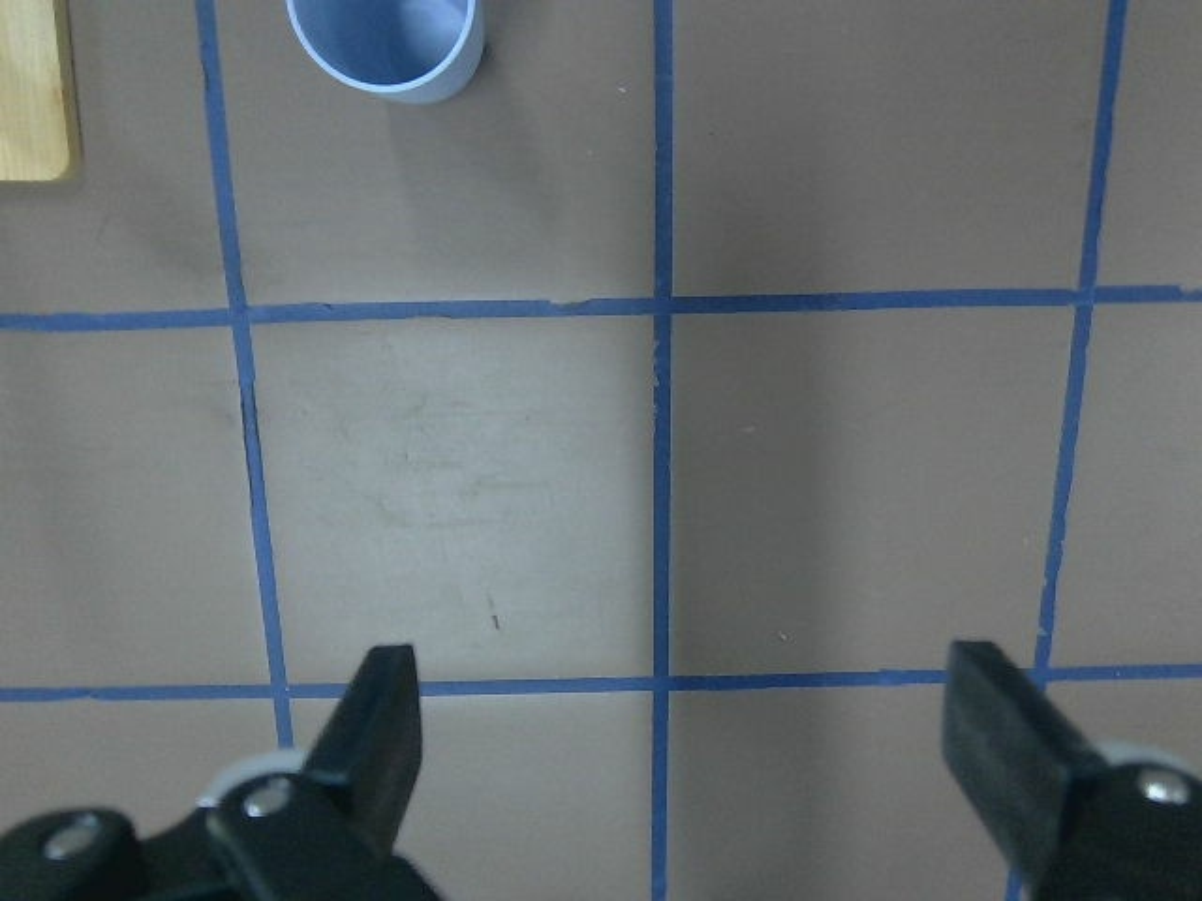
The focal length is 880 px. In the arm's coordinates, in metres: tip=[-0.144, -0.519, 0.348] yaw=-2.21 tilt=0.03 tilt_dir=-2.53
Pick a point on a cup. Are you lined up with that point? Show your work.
Cup: at (391, 42)
Going straight down, the gripper lands at: (634, 384)
Offset right in the picture ≈ -0.124 m
Offset up in the picture ≈ 0.183 m
Picture right, in the arm's axes = (cos(yaw), sin(yaw)) = (cos(-2.21), sin(-2.21)) = (-0.597, -0.803)
Picture up, in the arm's axes = (-sin(yaw), cos(yaw)) = (0.803, -0.597)
Move = offset right × picture right + offset up × picture up = -0.124 × (-0.597, -0.803) + 0.183 × (0.803, -0.597) = (0.221, -0.010) m
New position = tip + move = (-0.144, -0.519) + (0.221, -0.010) = (0.077, -0.529) m
Length of the move = √(0.221² + (-0.010)²) = 0.221 m
Lined up (within 0.02 m)? 0.221 ≥ 0.02, so no
